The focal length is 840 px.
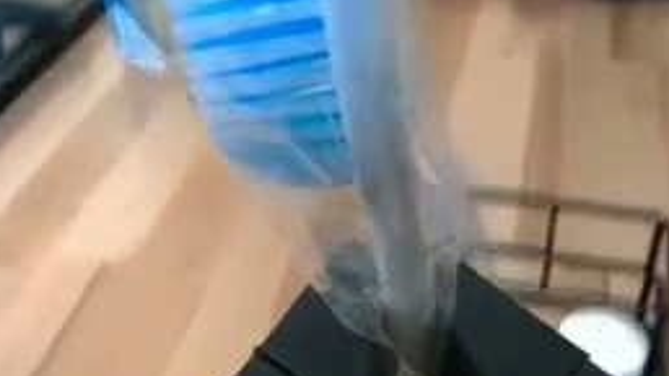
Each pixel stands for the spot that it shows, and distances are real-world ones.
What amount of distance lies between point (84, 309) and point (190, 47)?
0.375 meters

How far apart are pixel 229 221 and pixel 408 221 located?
1.338ft

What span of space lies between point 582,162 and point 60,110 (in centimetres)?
36.2

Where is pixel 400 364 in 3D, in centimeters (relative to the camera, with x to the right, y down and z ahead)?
(0.7, 1.8, 8.9)

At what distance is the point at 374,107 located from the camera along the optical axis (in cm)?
7.9

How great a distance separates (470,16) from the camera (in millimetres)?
702

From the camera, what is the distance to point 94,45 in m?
0.693

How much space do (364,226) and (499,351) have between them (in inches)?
0.68

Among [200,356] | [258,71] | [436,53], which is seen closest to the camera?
[258,71]

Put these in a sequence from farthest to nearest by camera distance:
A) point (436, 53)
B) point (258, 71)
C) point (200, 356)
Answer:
1. point (436, 53)
2. point (200, 356)
3. point (258, 71)

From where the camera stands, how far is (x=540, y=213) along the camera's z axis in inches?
18.74

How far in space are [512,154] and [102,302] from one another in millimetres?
262

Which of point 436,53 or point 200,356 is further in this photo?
point 436,53

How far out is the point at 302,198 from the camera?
8.3 centimetres

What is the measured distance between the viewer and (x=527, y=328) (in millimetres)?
84

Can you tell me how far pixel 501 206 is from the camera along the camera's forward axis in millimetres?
482

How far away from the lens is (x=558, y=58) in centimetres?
63.3

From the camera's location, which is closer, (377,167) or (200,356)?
(377,167)

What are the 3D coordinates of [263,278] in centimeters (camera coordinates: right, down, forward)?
(-3.7, 4.7, 44.3)

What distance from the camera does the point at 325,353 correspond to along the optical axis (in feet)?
0.253

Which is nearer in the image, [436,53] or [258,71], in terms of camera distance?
[258,71]

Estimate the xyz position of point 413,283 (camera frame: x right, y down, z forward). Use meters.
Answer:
(0.008, 0.010, 0.085)

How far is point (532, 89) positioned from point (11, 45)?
395mm
